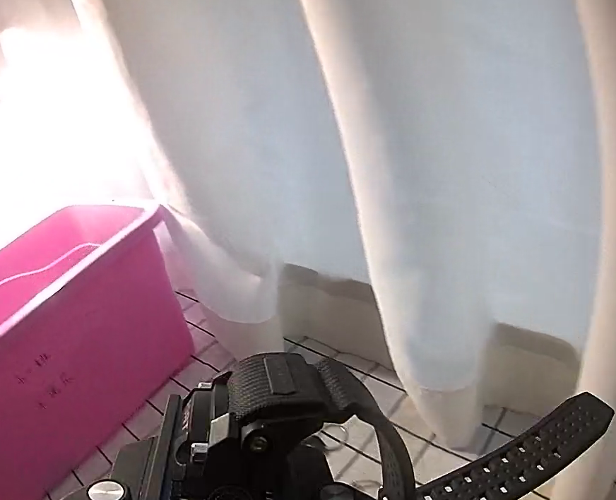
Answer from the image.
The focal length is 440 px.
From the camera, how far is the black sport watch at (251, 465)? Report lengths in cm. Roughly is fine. 8 centimetres
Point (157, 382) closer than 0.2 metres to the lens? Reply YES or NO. NO
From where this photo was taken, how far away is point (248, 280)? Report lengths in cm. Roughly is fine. 39 centimetres
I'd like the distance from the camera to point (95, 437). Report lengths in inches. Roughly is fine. 15 inches
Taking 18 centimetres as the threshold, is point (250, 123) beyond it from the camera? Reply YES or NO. YES
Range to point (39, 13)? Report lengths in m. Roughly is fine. 0.38 metres
